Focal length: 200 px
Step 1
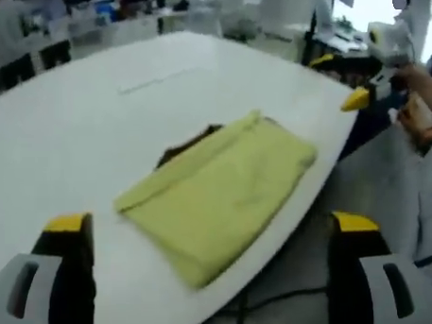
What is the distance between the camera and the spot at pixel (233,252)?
About 25.0 cm.
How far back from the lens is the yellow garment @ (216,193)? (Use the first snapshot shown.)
About 31.9 cm.
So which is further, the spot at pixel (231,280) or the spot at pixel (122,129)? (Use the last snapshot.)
The spot at pixel (122,129).
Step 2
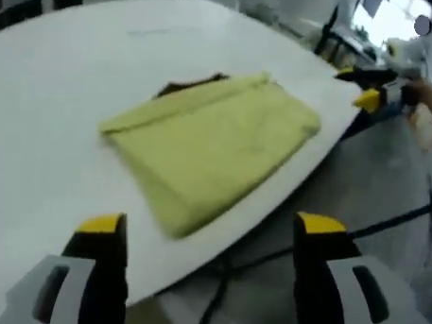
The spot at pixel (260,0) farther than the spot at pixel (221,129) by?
About 240.1 cm.
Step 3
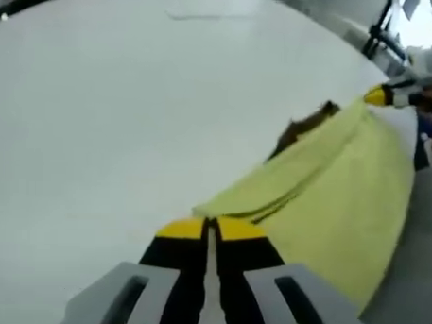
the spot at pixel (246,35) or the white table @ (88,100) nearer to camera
The white table @ (88,100).
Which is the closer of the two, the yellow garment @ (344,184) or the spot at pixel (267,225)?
The spot at pixel (267,225).
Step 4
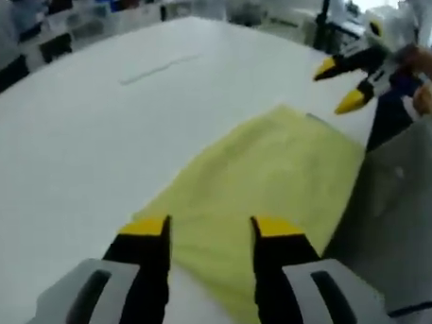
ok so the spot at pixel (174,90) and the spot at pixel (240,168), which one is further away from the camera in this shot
The spot at pixel (174,90).
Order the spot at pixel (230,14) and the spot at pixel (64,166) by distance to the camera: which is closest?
The spot at pixel (64,166).
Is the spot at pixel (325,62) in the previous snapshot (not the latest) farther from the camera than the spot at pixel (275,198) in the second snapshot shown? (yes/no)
Yes.
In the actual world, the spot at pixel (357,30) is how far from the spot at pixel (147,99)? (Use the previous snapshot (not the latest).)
About 239.5 cm.
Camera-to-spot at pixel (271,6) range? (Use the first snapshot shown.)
About 365.9 cm.
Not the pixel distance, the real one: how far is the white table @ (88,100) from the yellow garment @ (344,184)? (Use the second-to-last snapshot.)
About 30.5 cm.
